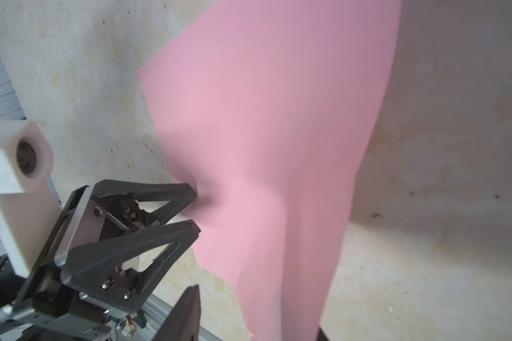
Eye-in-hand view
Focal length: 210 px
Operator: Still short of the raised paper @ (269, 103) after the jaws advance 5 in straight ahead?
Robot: No.
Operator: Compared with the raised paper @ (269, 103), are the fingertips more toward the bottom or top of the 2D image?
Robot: Bottom.
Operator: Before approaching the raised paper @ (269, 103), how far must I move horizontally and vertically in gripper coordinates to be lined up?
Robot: Right: 0.6 in / up: 2.7 in.
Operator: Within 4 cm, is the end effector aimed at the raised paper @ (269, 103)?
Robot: No.
